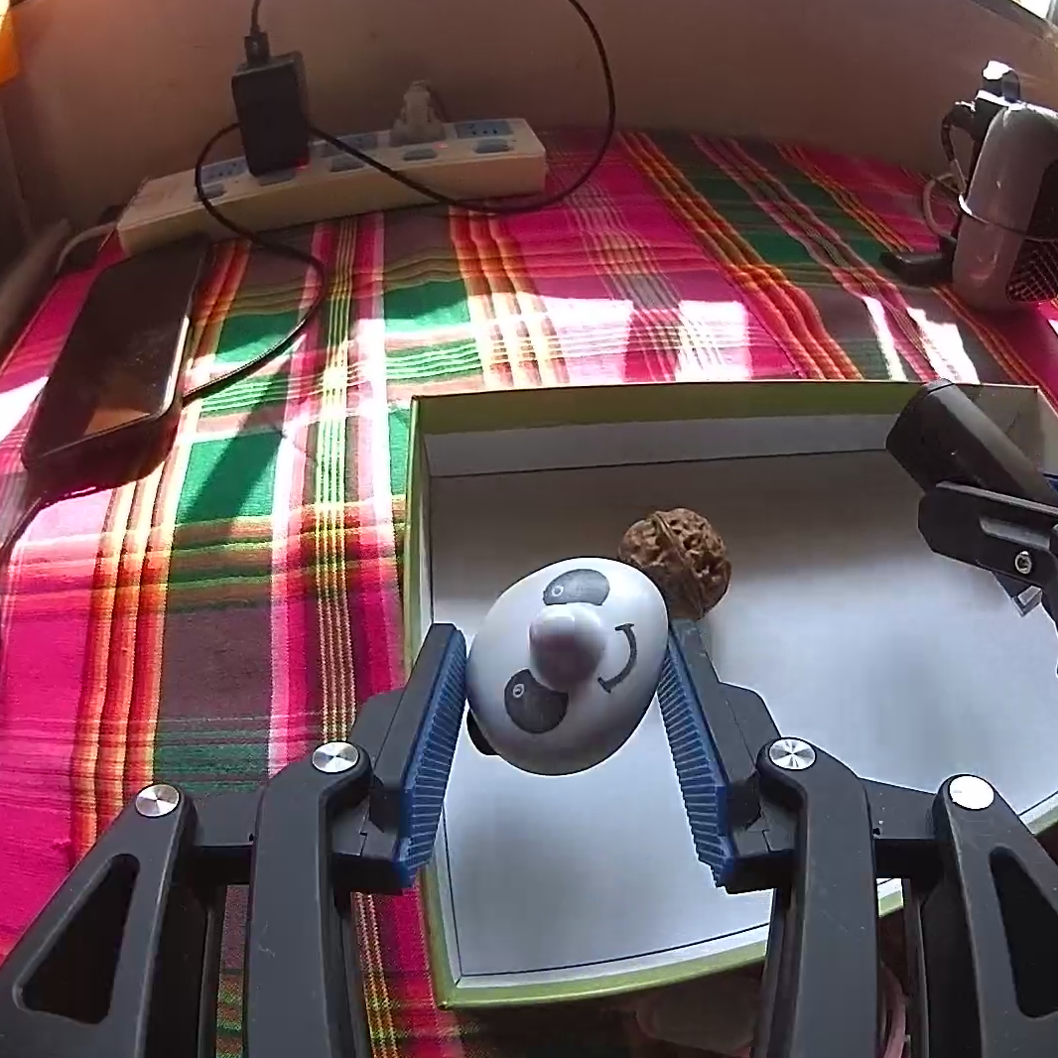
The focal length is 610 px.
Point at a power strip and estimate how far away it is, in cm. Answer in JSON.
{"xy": [495, 155], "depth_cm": 30.3}
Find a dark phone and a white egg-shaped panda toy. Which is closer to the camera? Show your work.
Dark phone: pixel (103, 420), depth ≈ 18.2 cm
White egg-shaped panda toy: pixel (567, 652), depth ≈ 10.1 cm
Compare the depths: 10.1 < 18.2
Answer: white egg-shaped panda toy
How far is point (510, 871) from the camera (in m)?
0.120
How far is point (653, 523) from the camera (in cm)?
15.7
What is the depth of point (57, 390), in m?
0.192
